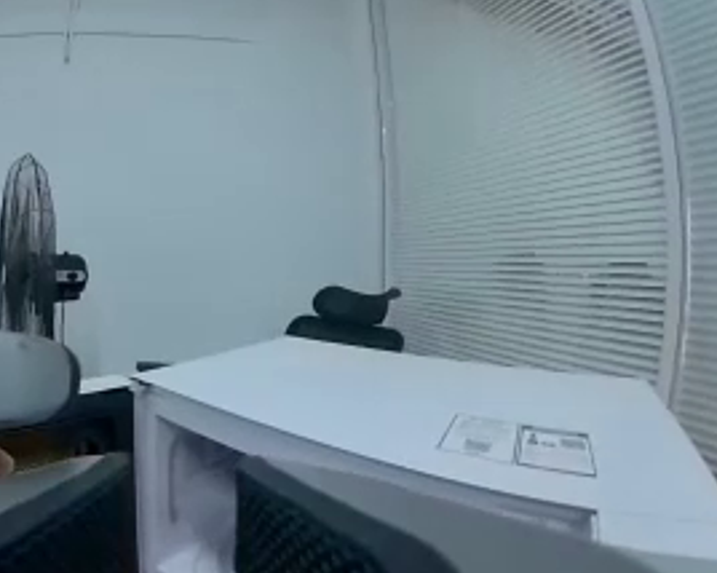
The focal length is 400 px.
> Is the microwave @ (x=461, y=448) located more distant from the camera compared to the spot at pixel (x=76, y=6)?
no
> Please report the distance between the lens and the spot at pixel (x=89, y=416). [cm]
27.2
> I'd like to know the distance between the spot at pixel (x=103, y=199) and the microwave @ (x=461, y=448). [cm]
159.7
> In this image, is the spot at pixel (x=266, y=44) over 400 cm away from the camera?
no
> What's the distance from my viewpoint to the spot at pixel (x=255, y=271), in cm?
170.8
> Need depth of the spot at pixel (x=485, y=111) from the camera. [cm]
120.1
